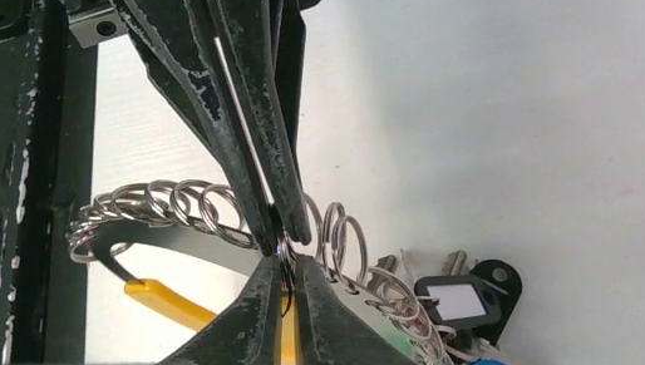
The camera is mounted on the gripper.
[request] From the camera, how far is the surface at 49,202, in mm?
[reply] 302
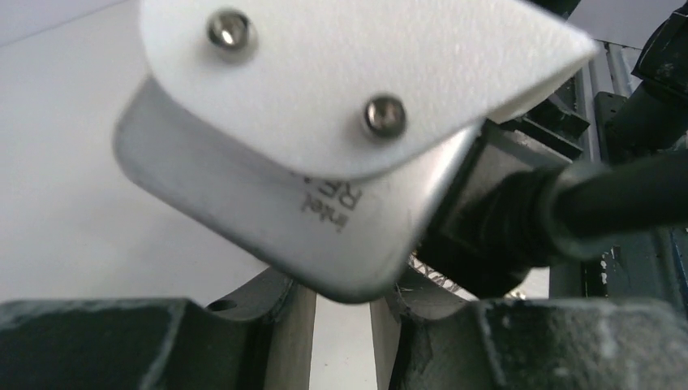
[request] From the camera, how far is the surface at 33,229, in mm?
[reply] 277
